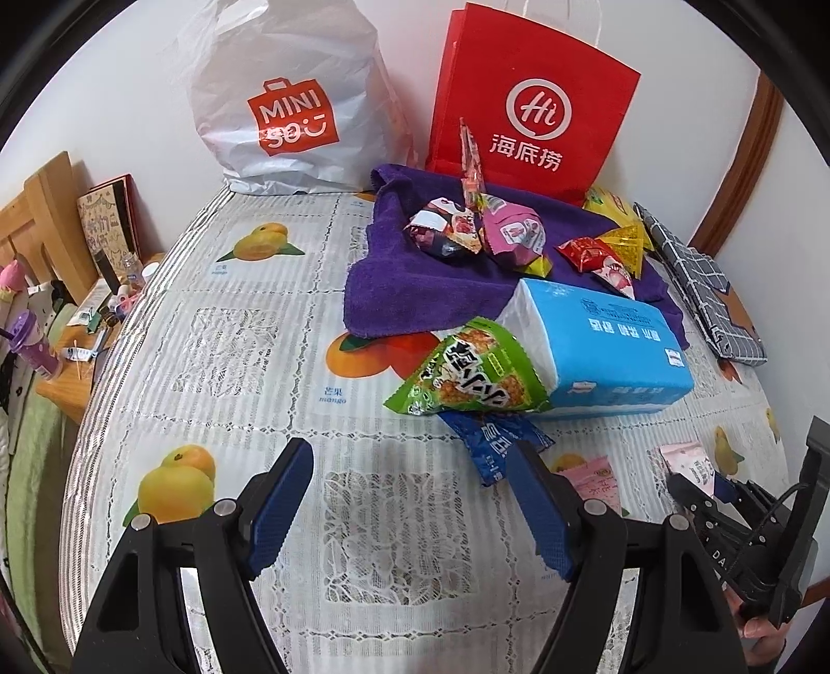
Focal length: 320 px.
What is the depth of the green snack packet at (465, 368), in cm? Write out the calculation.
Physical size ≈ 4.7 cm
Endpoints: (464, 325), (467, 410)
Size in pixels = √((467 - 464)² + (410 - 325)²) = 85 px
Depth = focal length × physical size / size in pixels = 320 × 4.7 / 85 = 17.7 cm
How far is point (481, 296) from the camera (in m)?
0.221
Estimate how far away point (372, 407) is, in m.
0.194
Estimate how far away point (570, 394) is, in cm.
16.9
